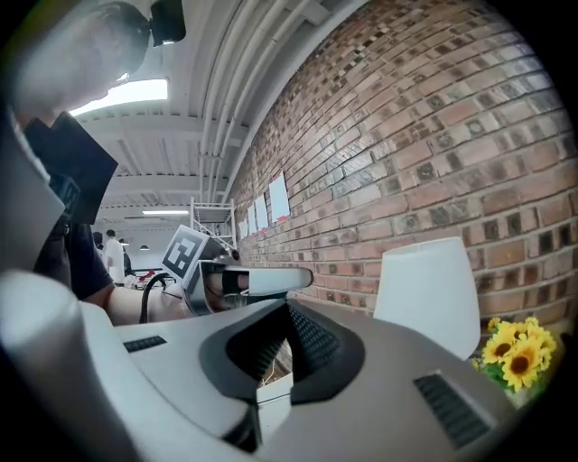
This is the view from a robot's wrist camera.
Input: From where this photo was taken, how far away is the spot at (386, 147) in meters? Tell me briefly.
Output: The camera is 0.3 metres from the spot at (386, 147).
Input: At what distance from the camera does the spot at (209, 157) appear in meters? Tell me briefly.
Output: Maybe 1.6 metres.
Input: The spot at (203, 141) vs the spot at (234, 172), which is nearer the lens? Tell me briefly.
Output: I'd say the spot at (203, 141).
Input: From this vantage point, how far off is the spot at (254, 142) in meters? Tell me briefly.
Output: Around 1.3 metres.
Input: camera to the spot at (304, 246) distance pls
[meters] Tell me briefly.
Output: I'd estimate 0.7 metres.
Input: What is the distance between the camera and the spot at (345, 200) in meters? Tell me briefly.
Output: 0.5 metres.
